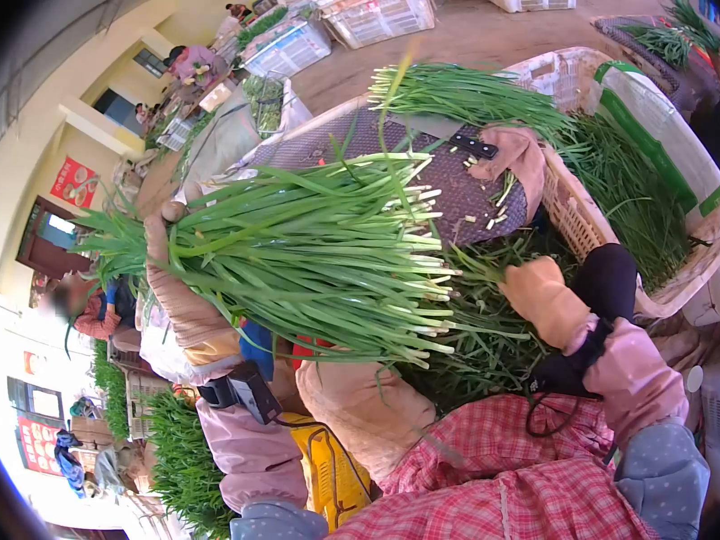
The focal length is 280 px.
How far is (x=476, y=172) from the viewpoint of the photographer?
0.453 metres

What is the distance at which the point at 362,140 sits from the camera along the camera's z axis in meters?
0.601

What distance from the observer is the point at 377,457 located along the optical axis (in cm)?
38.0

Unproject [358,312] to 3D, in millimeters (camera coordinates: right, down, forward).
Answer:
(-1, 41, 271)

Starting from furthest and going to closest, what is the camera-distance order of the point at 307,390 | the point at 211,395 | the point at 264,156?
1. the point at 264,156
2. the point at 307,390
3. the point at 211,395

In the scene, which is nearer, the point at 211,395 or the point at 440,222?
the point at 211,395

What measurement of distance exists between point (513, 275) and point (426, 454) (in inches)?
12.08

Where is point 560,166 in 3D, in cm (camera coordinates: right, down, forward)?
(37.9, -19.6, 39.7)

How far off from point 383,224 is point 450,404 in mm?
372

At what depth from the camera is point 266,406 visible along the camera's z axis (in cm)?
24.1

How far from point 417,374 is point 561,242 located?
1.652 ft

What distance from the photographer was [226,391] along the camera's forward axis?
246 millimetres

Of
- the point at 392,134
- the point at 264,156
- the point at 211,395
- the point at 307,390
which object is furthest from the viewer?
the point at 264,156

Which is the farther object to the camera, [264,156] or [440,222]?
[264,156]

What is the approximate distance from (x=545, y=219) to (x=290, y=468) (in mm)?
766

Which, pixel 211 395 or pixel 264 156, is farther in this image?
pixel 264 156

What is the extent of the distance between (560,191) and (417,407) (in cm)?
52.6

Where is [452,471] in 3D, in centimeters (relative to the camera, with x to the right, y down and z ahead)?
(11.7, 26.8, 28.0)

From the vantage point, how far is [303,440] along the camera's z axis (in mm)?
502

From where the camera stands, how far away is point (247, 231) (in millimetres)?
211

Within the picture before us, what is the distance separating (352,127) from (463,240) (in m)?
0.408

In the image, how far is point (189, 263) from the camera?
0.219m

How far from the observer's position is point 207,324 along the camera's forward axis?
0.228 metres
